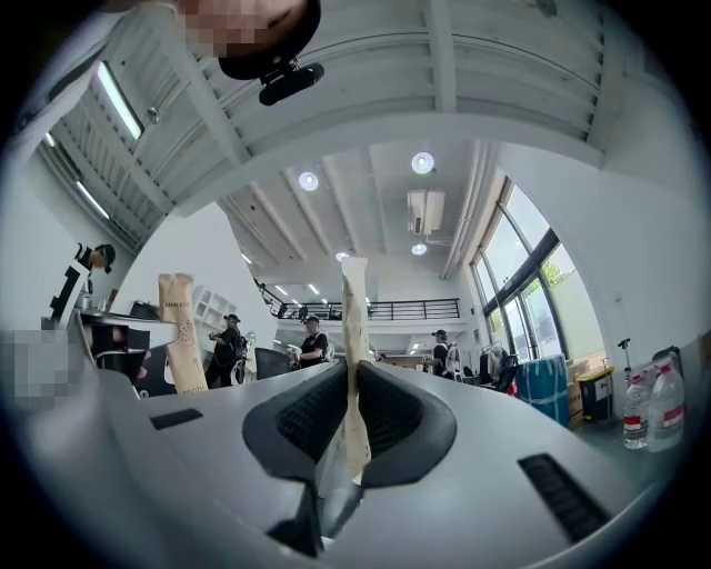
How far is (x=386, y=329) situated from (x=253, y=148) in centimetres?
602.0

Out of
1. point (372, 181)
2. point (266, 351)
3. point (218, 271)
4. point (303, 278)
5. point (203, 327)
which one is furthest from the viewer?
point (303, 278)

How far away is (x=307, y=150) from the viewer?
1144 mm

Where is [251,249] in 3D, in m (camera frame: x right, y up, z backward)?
(-4.852, 1.483, -7.023)

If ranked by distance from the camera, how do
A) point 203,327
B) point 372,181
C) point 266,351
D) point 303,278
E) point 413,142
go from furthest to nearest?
point 303,278 → point 372,181 → point 413,142 → point 203,327 → point 266,351

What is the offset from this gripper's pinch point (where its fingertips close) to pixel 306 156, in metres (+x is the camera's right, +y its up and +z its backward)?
(-0.409, 1.102, -1.077)

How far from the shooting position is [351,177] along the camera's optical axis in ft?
15.273

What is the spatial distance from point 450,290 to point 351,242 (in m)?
4.496

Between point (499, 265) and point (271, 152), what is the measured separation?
5.222 meters

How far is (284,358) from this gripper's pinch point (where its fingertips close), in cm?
188.8

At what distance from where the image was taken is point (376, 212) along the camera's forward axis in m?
5.660

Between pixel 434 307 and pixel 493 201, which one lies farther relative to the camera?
pixel 434 307

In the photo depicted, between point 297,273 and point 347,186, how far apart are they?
459.0cm

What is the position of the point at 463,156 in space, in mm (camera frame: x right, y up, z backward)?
(2815, 3264, -3312)

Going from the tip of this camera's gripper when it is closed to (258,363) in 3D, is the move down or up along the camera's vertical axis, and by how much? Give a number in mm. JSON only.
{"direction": "down", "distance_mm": 675}

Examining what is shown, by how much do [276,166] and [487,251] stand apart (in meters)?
5.553

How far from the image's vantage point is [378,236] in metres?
6.548

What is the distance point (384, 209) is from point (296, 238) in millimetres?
4038

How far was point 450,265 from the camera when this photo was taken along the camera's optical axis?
5.795 metres

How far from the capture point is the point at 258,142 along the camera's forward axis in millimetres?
1233

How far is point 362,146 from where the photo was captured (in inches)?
43.24

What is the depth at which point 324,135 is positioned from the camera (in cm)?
103.9

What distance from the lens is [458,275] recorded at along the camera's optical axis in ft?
19.444

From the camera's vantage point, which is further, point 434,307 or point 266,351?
point 434,307

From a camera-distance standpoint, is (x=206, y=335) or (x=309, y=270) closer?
(x=206, y=335)

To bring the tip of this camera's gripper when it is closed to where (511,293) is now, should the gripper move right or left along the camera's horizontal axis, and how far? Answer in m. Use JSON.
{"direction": "right", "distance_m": 3.625}

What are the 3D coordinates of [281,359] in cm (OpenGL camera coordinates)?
(-77.9, -82.4, -158.8)
